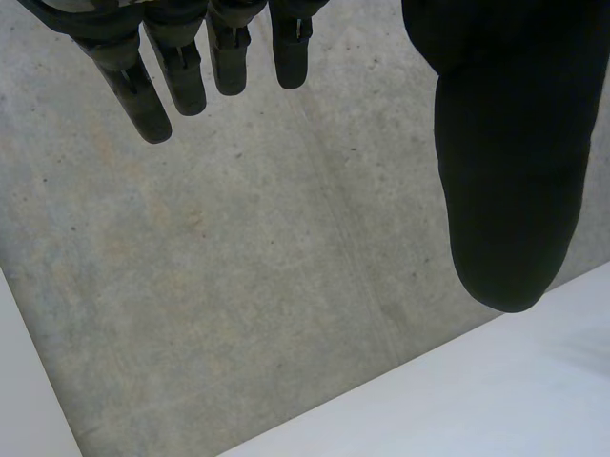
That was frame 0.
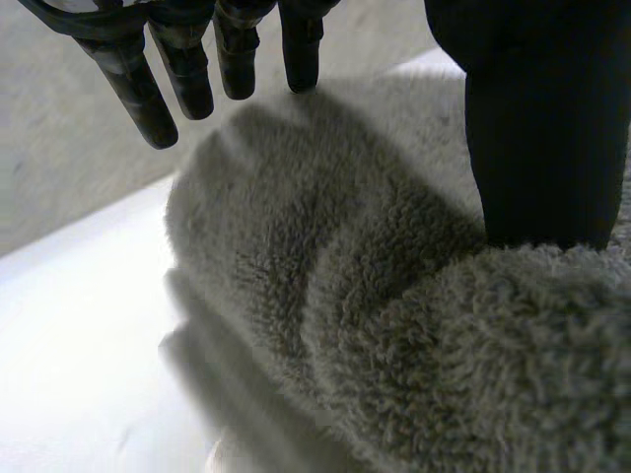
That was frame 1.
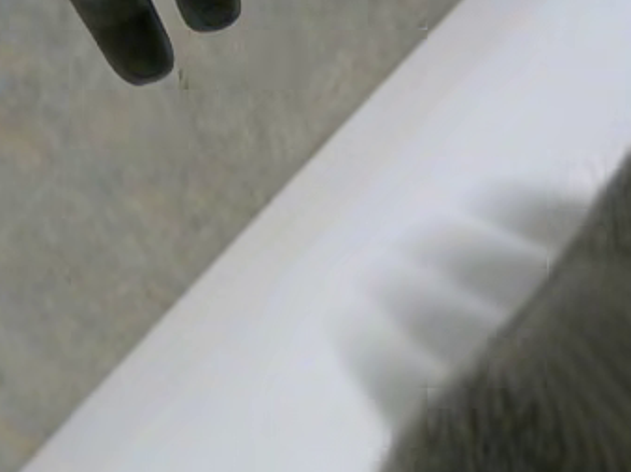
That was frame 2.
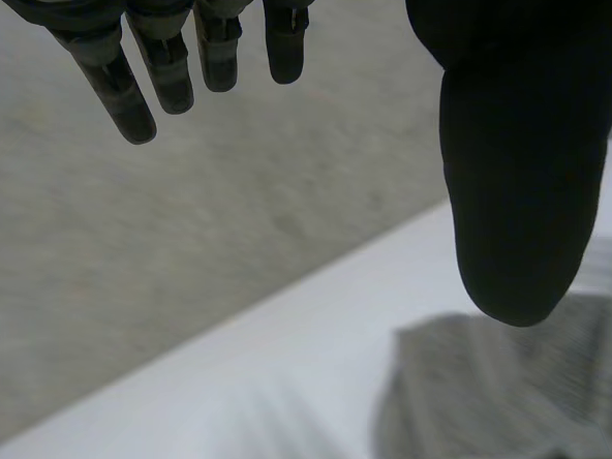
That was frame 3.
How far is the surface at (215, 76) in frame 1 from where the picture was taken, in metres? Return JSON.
{"answer_m": 0.627}
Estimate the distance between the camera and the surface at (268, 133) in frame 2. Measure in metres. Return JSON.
{"answer_m": 0.552}
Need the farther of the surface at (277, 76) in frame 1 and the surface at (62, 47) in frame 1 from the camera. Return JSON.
{"answer": "surface at (277, 76) in frame 1"}
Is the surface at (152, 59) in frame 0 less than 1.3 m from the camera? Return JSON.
{"answer": true}
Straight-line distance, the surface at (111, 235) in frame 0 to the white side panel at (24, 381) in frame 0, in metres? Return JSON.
{"answer_m": 0.258}
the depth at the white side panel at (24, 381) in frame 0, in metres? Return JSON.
{"answer_m": 0.581}
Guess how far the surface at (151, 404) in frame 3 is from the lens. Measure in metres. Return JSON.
{"answer_m": 0.526}
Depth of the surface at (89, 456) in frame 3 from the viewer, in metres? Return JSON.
{"answer_m": 0.471}
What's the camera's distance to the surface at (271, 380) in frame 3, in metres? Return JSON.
{"answer_m": 0.472}
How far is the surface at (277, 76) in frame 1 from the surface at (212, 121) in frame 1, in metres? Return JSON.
{"answer_m": 0.143}
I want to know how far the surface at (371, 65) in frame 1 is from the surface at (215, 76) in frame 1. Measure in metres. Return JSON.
{"answer_m": 0.316}
